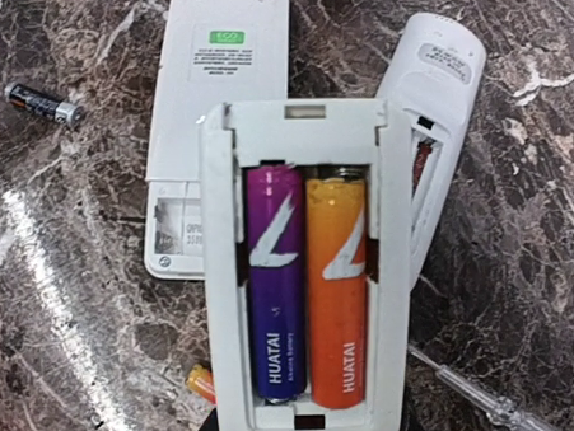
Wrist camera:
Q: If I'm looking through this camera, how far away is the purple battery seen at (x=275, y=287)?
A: 2.9in
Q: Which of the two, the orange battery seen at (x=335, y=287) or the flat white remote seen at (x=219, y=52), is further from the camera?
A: the flat white remote
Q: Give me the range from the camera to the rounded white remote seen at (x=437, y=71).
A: 7.0in
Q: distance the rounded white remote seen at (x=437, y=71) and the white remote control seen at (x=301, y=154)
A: 5.4in
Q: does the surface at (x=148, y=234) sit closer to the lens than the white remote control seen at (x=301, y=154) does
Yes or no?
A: no
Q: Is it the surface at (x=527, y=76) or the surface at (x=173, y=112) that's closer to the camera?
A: the surface at (x=173, y=112)
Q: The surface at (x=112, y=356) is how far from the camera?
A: 6.3in
